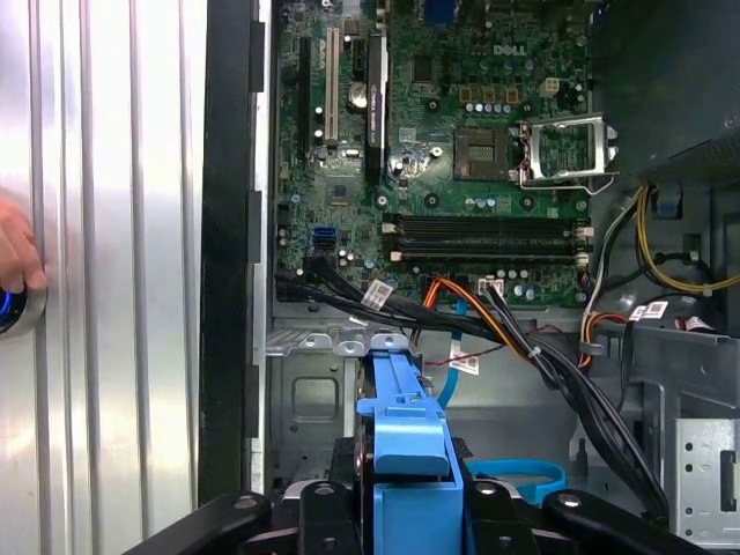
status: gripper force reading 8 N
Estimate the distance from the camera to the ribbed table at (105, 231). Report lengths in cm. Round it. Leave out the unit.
37
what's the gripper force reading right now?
the gripper force reading is 8 N.
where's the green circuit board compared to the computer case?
inside the case
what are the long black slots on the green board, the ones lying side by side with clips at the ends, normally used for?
holding memory (ram) sticks
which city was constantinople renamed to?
istanbul
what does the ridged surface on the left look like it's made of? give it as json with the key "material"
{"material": "metal"}
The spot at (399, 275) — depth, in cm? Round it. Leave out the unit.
36
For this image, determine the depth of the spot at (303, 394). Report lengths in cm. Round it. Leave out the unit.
37
